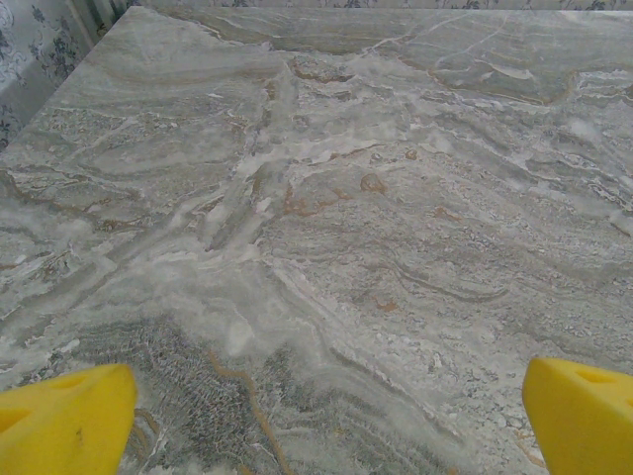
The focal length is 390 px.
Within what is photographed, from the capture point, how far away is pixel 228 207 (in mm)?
212

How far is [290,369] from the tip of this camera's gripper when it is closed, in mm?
69

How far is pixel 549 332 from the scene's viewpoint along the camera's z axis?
6.43 inches

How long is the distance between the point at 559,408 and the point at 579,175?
182 mm

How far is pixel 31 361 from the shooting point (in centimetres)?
16.4

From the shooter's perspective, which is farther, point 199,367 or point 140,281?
point 140,281

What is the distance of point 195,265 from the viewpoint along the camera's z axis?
190mm

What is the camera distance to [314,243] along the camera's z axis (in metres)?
0.195

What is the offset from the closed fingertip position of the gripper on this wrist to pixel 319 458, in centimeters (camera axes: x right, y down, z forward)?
(-0.2, 4.4, 4.5)

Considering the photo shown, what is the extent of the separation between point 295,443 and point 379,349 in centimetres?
4.9

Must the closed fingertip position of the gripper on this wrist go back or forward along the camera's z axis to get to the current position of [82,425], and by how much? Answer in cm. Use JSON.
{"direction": "back", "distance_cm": 1.8}

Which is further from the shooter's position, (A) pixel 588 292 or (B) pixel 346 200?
(B) pixel 346 200

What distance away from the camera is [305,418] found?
0.147m

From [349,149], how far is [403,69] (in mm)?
98

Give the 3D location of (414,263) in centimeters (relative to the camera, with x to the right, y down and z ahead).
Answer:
(4.5, 1.2, 18.6)

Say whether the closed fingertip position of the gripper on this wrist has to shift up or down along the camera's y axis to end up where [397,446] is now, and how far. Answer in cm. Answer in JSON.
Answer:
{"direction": "down", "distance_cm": 4.1}

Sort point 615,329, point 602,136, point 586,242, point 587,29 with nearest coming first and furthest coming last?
point 615,329, point 586,242, point 602,136, point 587,29

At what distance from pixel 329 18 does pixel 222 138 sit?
0.578ft

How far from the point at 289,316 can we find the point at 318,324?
1.4cm

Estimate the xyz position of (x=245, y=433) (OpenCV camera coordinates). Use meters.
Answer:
(-0.028, 0.073, 0.144)

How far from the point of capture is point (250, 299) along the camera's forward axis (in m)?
0.178

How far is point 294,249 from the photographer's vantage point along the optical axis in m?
0.193

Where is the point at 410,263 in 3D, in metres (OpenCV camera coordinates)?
(0.043, 0.012, 0.186)

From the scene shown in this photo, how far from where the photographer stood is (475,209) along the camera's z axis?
0.205 metres

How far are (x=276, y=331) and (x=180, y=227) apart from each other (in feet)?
0.264

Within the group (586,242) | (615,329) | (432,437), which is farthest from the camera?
(586,242)

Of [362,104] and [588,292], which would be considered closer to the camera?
[588,292]
